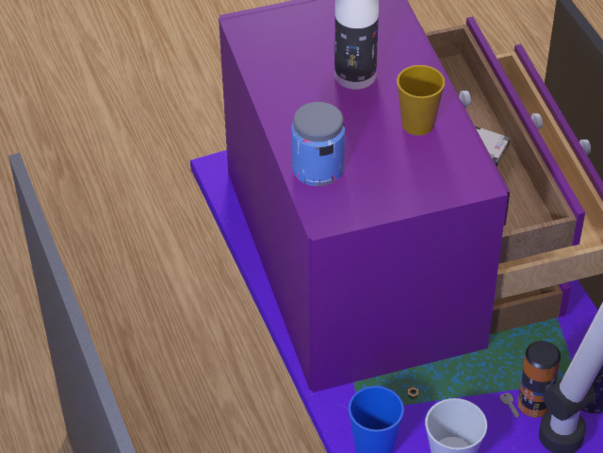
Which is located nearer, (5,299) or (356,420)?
(356,420)

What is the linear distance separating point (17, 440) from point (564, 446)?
4.390ft

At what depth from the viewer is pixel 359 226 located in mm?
2235

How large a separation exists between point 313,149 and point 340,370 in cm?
41.4

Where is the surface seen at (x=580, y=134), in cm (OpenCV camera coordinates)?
(52.7, -17.3, 297.9)

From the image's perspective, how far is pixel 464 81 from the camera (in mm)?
2686

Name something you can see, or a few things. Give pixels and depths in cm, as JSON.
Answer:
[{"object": "cup", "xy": [419, 98], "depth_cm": 228.6}, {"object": "can", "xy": [537, 377], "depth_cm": 237.3}]

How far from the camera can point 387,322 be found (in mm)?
2412

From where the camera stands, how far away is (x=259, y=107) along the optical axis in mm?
2400

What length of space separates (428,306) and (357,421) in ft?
0.675

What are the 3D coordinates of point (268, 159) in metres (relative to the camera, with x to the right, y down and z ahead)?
(-0.051, -0.101, 2.392)

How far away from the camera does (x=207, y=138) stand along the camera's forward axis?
3.866 m

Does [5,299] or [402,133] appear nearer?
[402,133]

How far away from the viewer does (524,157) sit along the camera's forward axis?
99.87 inches

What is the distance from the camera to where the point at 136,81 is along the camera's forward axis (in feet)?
13.134

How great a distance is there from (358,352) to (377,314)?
0.288 feet

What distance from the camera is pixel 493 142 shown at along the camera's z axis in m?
2.561

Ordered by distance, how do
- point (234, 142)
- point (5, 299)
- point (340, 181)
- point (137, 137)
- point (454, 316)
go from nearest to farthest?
point (340, 181)
point (454, 316)
point (234, 142)
point (5, 299)
point (137, 137)
